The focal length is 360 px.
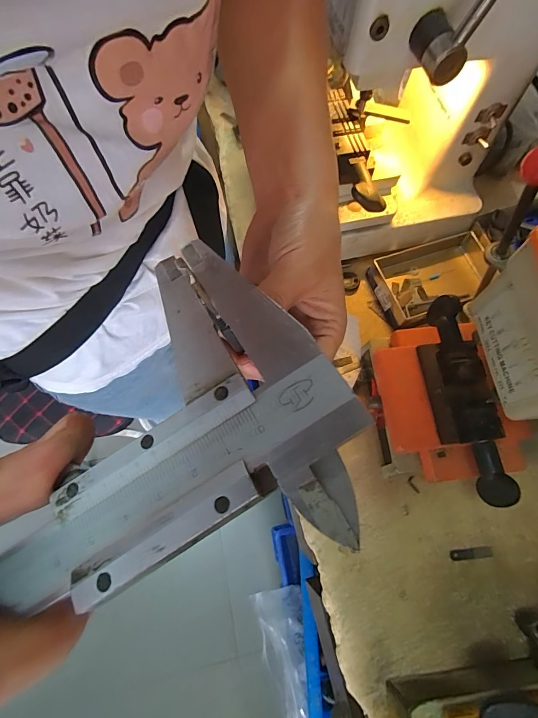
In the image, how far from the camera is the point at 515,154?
21.21 inches

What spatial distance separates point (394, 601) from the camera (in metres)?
0.368

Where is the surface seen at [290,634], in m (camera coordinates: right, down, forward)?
(0.042, 0.530, 0.690)

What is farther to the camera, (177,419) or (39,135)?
(39,135)

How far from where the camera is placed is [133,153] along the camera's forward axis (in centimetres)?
18.7

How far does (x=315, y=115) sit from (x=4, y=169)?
6.58 inches

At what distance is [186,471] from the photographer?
0.089 meters

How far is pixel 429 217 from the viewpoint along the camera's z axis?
0.468 m

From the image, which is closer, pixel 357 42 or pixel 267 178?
pixel 267 178

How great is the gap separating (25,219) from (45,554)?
0.149m

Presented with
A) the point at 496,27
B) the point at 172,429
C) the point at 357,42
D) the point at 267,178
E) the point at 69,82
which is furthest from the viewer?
the point at 496,27

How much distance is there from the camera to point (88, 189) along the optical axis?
7.08 inches

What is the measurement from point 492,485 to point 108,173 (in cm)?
36.7

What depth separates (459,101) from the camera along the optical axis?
1.275ft

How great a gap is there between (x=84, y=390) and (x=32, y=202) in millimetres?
248

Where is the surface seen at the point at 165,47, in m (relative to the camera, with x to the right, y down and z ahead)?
(-0.046, -0.139, 0.160)

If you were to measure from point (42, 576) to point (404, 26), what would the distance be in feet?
1.376

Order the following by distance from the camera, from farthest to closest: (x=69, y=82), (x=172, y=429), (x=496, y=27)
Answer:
(x=496, y=27), (x=69, y=82), (x=172, y=429)

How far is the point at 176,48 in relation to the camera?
16.5 cm

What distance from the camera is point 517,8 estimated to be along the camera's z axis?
319mm

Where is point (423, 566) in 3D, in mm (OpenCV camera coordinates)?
(165, 220, 382)

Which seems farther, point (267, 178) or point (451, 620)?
point (451, 620)

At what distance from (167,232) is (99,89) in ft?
0.547
